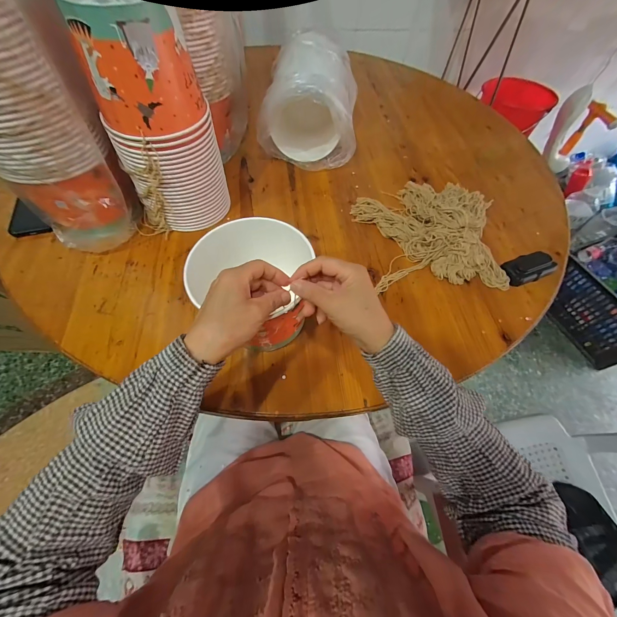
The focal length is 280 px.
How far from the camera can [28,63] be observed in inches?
12.70

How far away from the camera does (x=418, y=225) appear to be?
0.56 m

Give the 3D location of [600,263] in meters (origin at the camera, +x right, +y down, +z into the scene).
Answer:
(1.316, -0.205, 1.265)

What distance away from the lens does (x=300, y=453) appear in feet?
1.71

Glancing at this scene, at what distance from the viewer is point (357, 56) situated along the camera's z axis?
98.9 cm

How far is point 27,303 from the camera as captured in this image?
481 millimetres

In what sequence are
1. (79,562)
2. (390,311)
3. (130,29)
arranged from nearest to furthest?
(79,562) → (130,29) → (390,311)

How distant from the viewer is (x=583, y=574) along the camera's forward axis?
0.22 m

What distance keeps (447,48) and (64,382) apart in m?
2.15

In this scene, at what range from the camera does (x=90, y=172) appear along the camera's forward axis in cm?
44.0

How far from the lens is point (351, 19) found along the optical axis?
123.9 centimetres

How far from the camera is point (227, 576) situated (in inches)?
10.77

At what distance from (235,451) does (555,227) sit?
0.81m

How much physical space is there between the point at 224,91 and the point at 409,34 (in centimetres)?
117.0

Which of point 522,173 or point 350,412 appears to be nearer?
point 350,412

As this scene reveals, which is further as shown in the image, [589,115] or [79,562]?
[589,115]

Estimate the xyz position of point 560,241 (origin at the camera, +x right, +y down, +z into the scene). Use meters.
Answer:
(0.519, -0.137, 0.579)

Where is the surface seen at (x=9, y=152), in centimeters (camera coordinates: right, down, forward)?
(-40.1, -20.9, 37.6)

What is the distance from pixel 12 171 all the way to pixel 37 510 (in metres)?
0.46

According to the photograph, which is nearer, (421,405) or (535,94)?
(421,405)

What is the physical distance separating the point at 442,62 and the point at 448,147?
86.2 cm

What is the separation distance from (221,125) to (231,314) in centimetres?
57.7

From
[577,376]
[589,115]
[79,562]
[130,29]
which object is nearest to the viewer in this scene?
[79,562]
